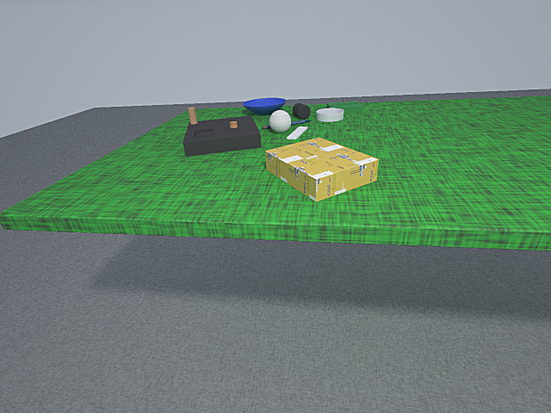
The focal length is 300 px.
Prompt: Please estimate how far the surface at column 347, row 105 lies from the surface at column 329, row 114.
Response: 7.1 centimeters

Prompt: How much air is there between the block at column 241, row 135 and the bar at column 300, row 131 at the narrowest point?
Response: 6.8 centimeters

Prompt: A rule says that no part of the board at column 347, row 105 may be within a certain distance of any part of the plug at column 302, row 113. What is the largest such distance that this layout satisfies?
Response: 7.7 centimeters

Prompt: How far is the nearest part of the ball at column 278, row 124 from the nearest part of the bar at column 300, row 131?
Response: 1.4 centimeters

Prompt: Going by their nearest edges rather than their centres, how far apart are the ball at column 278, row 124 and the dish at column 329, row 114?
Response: 11.9 centimeters

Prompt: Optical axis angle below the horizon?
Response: 29 deg

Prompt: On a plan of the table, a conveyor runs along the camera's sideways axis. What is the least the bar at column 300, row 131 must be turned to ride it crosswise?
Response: 24 deg

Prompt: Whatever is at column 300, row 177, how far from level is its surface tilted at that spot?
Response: 90 deg

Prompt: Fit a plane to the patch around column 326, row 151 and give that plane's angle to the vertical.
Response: 90 deg

